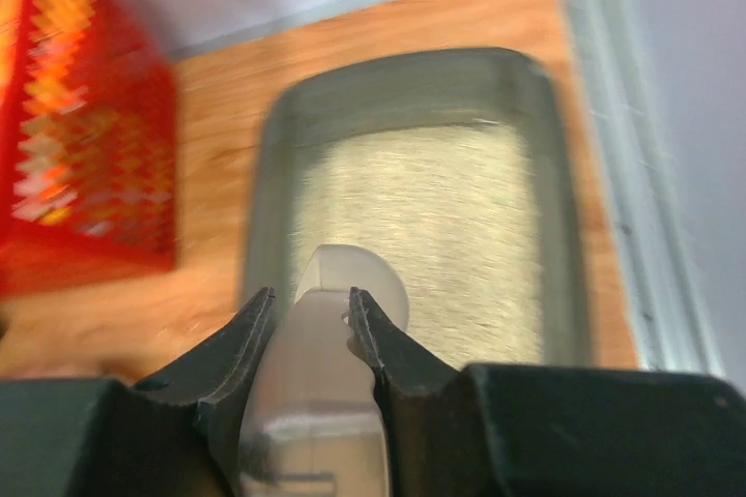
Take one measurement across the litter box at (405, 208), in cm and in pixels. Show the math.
Physical size ≈ 25.4 cm
Opposite edges: (250, 211), (575, 205)
Size in pixels = √((575 − 250)² + (211 − 205)²) = 325 px
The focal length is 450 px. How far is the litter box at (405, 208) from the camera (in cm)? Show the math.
Depth = focal length × physical size ÷ size in pixels = 450 × 25.4 ÷ 325 = 35.2 cm
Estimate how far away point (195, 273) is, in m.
0.488
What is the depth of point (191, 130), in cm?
53.9
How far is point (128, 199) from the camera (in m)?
0.424
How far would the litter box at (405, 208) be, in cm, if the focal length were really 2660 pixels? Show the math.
Depth = focal length × physical size ÷ size in pixels = 2660 × 25.4 ÷ 325 = 207.9 cm
